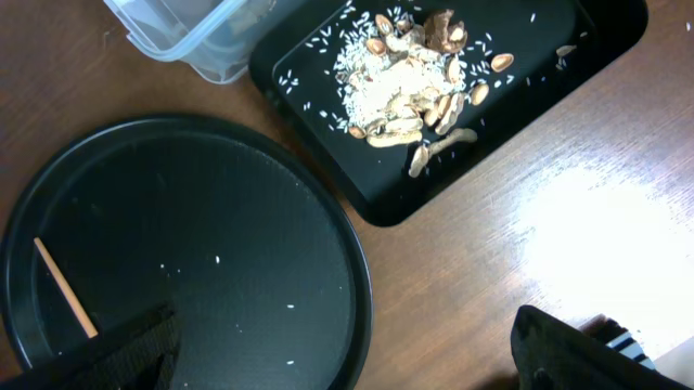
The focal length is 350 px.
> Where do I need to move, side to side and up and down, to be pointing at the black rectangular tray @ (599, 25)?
0.215 metres right / 0.079 metres up
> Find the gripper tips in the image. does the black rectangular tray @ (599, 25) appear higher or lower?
higher
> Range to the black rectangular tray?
0.296 metres
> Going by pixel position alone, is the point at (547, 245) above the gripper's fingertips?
yes
